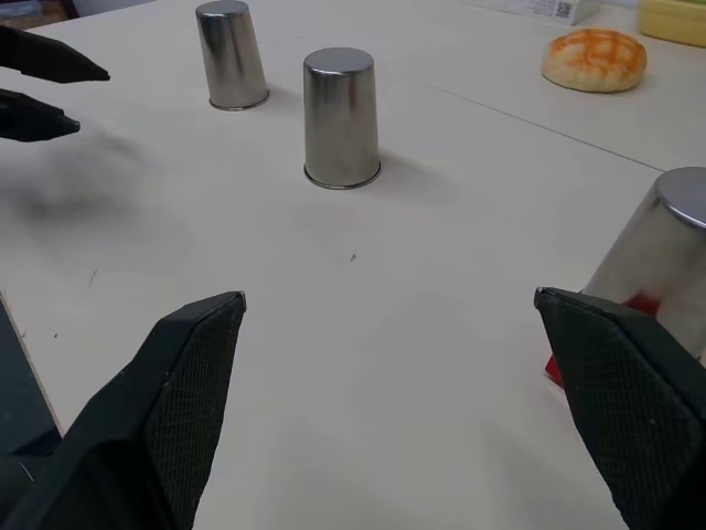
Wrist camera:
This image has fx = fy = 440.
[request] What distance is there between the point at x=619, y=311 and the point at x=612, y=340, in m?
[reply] 0.008 m
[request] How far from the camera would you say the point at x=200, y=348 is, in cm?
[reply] 7.4 cm
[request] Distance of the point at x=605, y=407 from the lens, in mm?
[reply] 75 mm
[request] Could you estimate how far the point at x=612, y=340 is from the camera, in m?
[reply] 0.073 m
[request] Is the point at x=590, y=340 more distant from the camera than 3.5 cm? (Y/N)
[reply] Y
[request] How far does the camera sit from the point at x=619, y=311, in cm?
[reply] 7.8 cm
